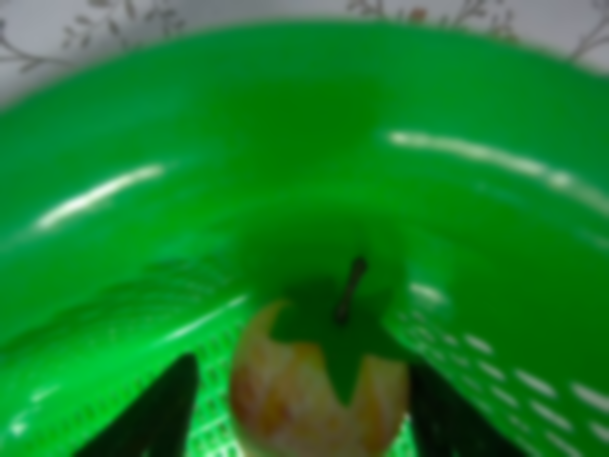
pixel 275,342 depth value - 7.7 centimetres
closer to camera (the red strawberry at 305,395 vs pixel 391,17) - The red strawberry at 305,395
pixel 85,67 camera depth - 11.6 centimetres
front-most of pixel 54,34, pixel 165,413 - Pixel 165,413
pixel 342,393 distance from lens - 7.0 centimetres
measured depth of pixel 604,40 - 11.9 centimetres
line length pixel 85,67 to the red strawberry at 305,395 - 15.8 centimetres
